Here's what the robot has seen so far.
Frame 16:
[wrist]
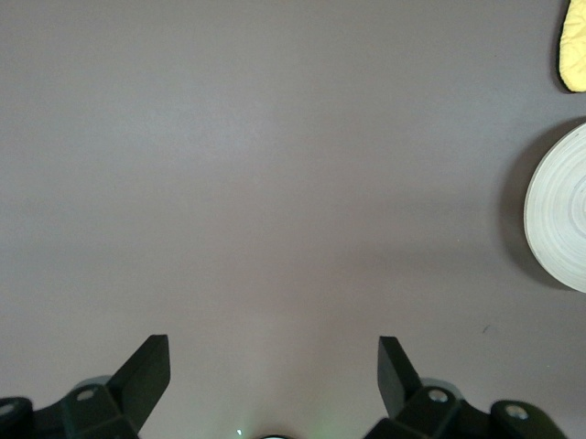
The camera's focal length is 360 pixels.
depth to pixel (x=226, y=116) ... 59.9 centimetres
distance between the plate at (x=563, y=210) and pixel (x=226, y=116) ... 58.2 centimetres
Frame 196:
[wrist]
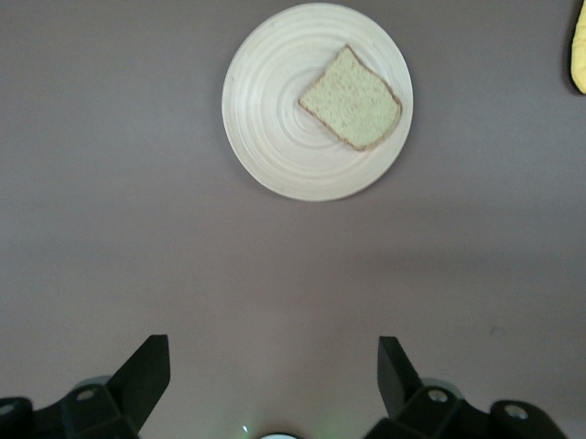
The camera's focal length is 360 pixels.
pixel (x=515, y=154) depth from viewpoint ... 58.9 centimetres
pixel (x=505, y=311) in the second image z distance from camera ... 63.7 centimetres
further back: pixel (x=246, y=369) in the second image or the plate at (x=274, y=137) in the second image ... Pixel (x=246, y=369) in the second image
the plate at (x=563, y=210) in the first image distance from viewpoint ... 58.1 centimetres
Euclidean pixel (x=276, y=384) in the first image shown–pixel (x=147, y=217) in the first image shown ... 40.1 centimetres
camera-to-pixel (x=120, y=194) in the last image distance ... 64.7 centimetres
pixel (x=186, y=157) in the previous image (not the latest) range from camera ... 61.6 centimetres
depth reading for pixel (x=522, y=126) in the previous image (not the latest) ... 57.9 centimetres
